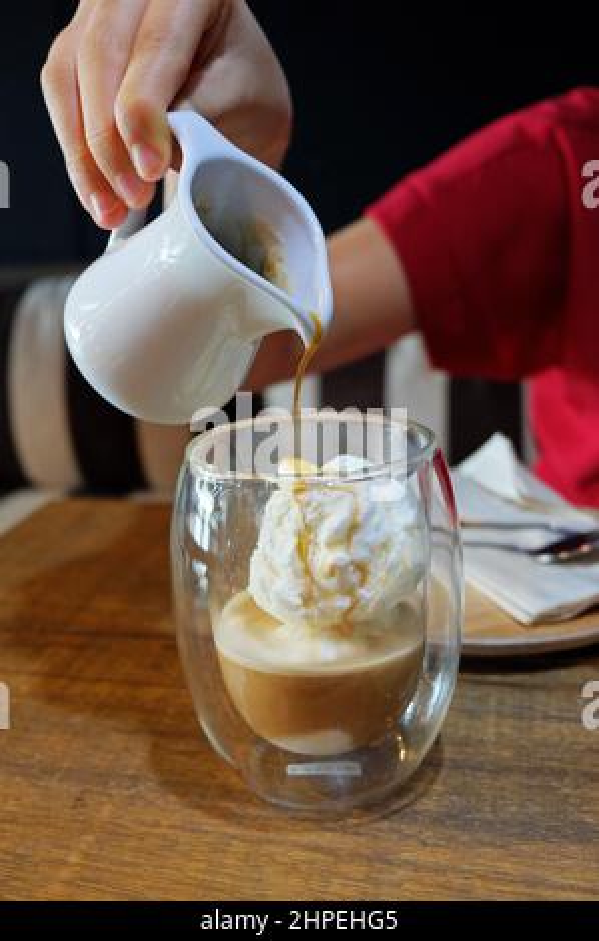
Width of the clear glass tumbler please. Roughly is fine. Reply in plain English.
roughly 8 cm
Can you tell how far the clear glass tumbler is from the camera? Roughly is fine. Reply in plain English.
43 cm, roughly.
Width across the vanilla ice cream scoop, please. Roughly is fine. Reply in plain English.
About 5 cm across.
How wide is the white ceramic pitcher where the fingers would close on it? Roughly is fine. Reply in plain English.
About 8 cm.
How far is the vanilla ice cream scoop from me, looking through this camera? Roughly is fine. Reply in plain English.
It's roughly 43 cm from the lens.
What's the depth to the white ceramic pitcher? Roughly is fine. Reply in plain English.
That's 42 cm.
